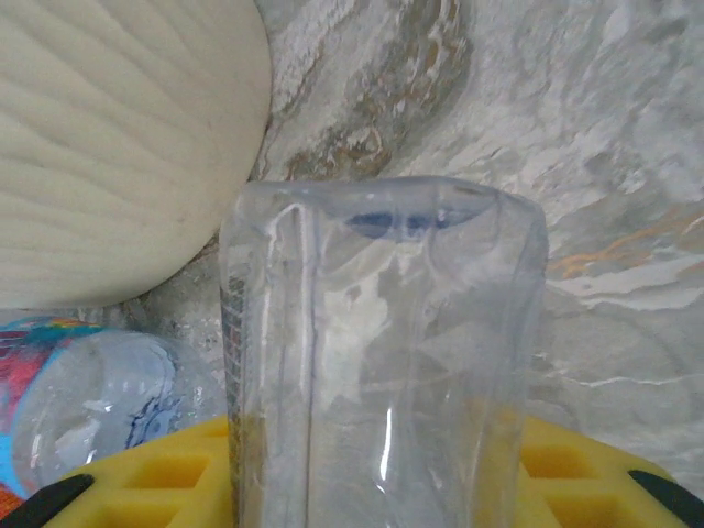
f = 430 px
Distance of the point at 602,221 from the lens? From the viewpoint of this photo, the point at 602,221 is 6.3 in away.
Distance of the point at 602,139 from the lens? From the viewpoint of this photo, the point at 602,139 is 6.4 in away.
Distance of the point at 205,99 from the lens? From the viewpoint of this photo, the point at 205,99 is 6.6 in away.
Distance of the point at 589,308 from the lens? From the viewpoint of this photo, the point at 589,308 is 6.2 in away.
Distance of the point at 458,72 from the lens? From the viewpoint of this photo, the point at 458,72 is 7.4 in away.
